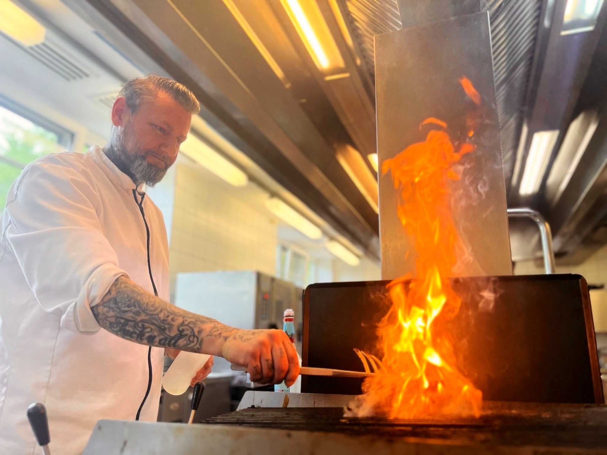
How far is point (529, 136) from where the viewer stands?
308 centimetres

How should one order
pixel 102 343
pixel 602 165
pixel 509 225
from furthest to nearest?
pixel 509 225, pixel 602 165, pixel 102 343

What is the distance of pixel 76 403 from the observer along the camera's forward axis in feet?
3.63

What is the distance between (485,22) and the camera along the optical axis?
1673 mm

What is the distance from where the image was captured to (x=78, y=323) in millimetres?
938

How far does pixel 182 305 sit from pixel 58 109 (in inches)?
85.4

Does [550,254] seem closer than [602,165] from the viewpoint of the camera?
Yes

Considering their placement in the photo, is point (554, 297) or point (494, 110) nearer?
point (554, 297)

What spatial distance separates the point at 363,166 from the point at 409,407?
2.49 metres

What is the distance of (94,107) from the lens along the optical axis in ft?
12.2

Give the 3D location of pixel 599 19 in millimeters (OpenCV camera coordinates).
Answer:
(1291, -906, 1988)

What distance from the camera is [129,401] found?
1229mm

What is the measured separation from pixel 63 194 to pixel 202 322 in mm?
491

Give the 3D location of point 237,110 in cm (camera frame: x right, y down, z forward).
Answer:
(-31, -56, 217)

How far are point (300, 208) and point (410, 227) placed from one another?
15.1 ft

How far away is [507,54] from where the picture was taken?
7.31 ft

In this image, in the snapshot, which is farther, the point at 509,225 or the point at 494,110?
the point at 509,225

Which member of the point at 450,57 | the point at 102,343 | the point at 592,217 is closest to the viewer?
the point at 102,343

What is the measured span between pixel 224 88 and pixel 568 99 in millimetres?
1925

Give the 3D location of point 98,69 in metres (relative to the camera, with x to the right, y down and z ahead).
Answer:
(-1.42, -1.10, 3.16)

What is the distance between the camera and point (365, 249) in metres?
5.41

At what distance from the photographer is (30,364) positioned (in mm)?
1105

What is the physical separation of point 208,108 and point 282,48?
452mm
